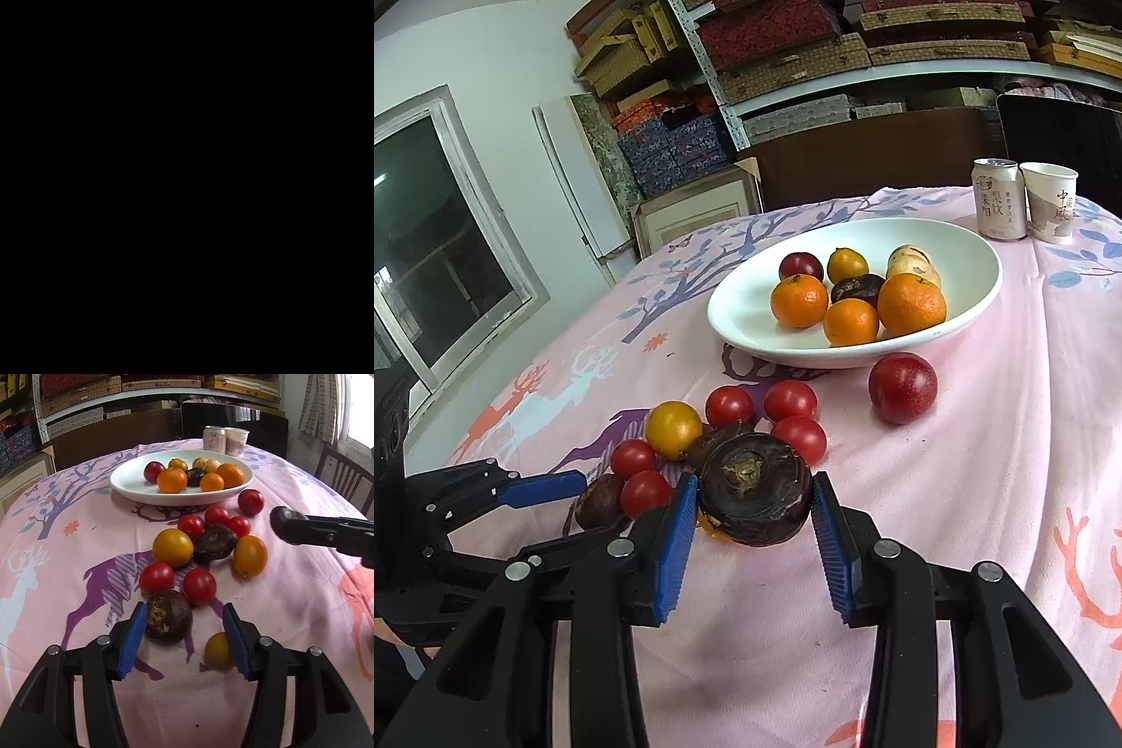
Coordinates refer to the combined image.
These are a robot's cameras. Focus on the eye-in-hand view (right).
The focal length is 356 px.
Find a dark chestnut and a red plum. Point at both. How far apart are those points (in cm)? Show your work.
Dark chestnut: pixel (754, 498), depth ≈ 11.2 cm
Red plum: pixel (903, 389), depth ≈ 16.9 cm
Gap across the image ≈ 8.4 cm
Depth gap = 16.9 − 11.2 = 5.7 cm
Straight-line distance = √(gap across the image² + depth gap²) = √(8.4² + 5.7²) = 10.2 cm
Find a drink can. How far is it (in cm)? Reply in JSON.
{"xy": [1000, 199], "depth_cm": 27.0}
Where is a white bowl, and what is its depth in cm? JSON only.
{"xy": [742, 322], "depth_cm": 30.3}
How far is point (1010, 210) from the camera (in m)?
0.270
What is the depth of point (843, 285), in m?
0.268
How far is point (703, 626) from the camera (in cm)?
13.8
